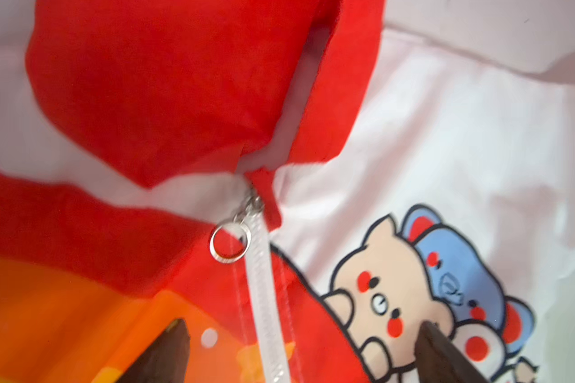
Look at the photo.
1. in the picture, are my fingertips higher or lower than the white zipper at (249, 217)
Lower.
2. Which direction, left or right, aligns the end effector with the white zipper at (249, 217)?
Left.
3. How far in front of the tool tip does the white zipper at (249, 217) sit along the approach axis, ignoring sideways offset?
About 0.071 meters.
